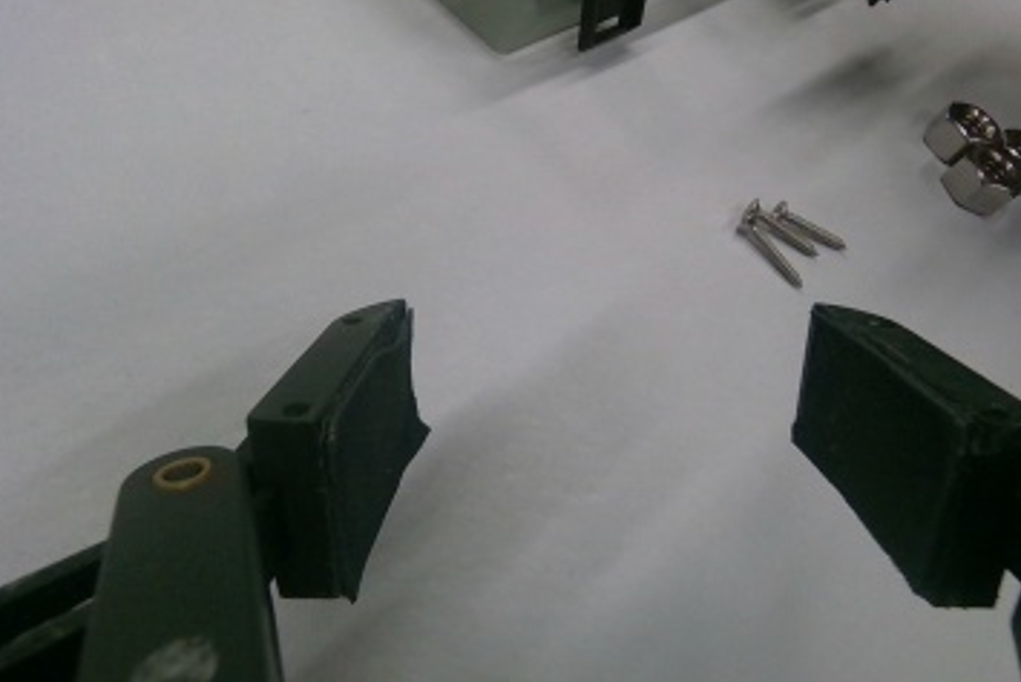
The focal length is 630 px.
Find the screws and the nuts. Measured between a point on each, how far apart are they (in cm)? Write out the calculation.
Screws: pixel (783, 237), depth ≈ 18.2 cm
Nuts: pixel (990, 156), depth ≈ 20.9 cm
Gap in the image plane ≈ 8.7 cm
Depth gap = 20.9 − 18.2 = 2.7 cm
Total distance = √(gap in the image plane² + depth gap²) = √(8.7² + 2.7²) = 9.1 cm
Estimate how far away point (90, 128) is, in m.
0.145
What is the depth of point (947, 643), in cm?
13.5
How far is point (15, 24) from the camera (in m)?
0.154
